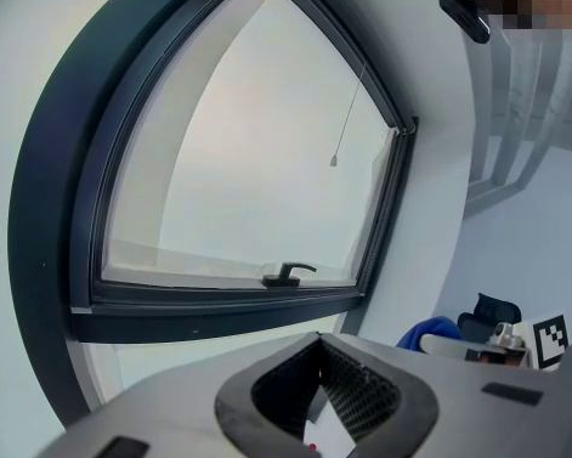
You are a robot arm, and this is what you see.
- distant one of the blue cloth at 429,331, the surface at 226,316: surface at 226,316
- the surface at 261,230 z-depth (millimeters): 438
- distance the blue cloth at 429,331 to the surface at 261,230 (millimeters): 380
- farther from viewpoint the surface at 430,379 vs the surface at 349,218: surface at 349,218
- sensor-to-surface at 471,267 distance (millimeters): 1032
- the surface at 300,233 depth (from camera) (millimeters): 512
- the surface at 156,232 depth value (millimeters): 303
